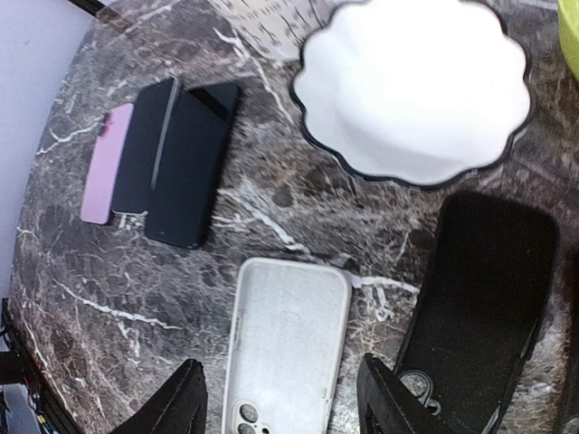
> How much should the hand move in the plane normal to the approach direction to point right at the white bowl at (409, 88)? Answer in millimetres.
Right by 82 millimetres and up by 87 millimetres.
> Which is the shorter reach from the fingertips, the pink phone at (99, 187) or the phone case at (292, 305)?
The phone case.
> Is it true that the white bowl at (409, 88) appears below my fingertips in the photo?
No.
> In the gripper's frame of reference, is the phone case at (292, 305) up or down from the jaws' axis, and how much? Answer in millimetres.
Down by 48 millimetres.
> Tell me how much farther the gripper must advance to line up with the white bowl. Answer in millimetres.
134 millimetres.
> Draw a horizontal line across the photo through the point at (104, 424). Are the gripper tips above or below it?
Above.
